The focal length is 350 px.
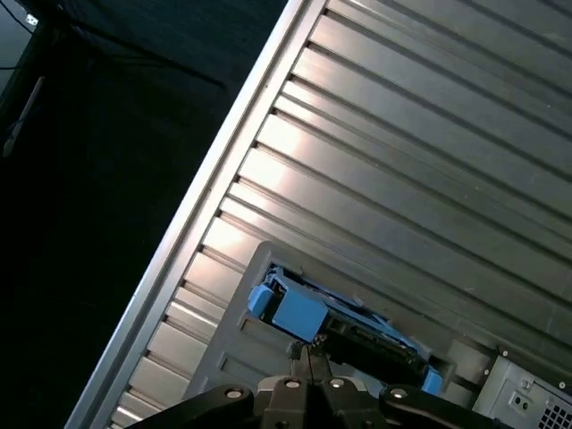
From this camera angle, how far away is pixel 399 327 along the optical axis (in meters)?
0.35

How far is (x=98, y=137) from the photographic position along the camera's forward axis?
115.0 cm

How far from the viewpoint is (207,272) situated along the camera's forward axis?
357 millimetres

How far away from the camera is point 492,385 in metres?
0.34

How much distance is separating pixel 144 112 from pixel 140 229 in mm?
382

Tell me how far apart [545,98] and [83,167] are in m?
1.22

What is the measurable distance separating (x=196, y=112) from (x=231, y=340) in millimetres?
954

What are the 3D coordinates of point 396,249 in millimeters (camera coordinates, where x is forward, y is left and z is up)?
(359, -112, -32)

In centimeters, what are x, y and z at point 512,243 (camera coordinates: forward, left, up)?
(36.1, -23.3, -2.6)

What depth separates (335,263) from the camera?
358mm

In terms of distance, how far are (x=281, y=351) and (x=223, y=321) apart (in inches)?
2.49

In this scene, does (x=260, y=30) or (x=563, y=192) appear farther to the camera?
(x=260, y=30)

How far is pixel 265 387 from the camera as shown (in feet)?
0.38

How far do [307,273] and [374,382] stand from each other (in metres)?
0.16

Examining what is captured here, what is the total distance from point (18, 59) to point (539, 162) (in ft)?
4.33

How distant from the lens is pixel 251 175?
361 millimetres

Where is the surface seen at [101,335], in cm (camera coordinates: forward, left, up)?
(114.1, 60.0, -38.1)

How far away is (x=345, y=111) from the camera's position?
0.36 metres

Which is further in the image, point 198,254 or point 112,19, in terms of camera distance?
point 112,19

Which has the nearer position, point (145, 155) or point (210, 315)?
point (210, 315)

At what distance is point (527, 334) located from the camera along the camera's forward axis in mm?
358
